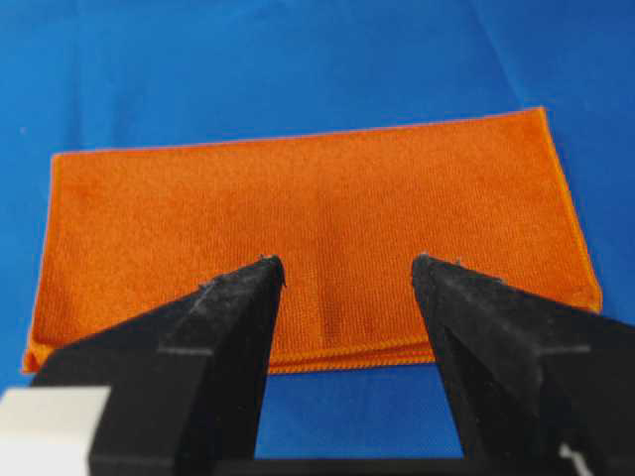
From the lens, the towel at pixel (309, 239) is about 34.6 cm away.
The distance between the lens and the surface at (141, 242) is 34.7 cm.
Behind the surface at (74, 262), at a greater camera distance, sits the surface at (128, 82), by 8.4 cm.
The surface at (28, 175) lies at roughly 38.9 cm from the camera.
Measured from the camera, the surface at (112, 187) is 36.8 cm away.
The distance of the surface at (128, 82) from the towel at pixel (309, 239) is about 18.1 cm.
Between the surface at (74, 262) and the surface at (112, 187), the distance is 4.9 cm.
